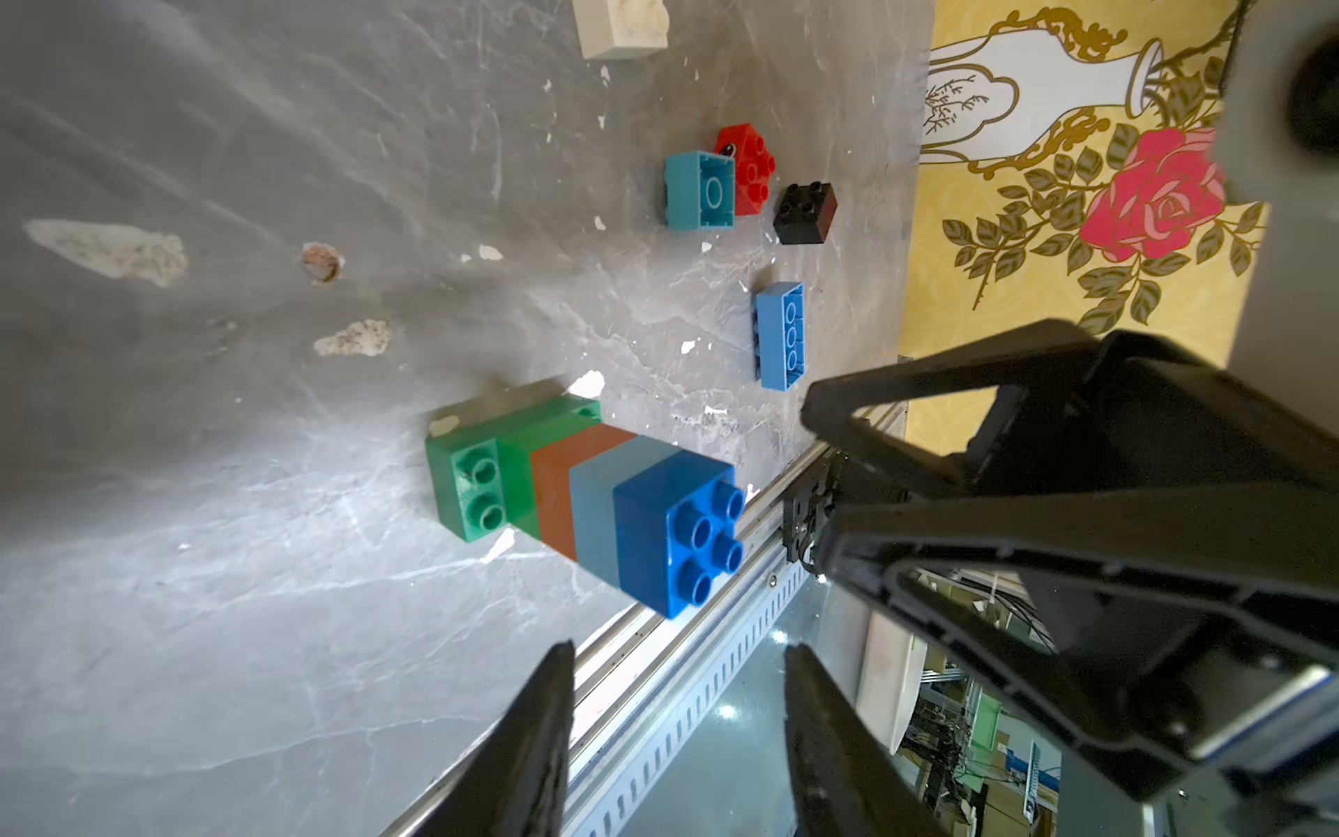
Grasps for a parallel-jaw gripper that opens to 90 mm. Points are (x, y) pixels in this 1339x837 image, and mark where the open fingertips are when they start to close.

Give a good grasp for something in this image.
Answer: [[687, 274], [688, 114]]

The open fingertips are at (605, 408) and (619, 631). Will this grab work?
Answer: Yes

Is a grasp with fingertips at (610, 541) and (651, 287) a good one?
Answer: No

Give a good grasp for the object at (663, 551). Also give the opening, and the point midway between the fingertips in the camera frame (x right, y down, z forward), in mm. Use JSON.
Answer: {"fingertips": [[630, 612], [641, 402]], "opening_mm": 65, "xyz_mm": [-12, 31, 147]}

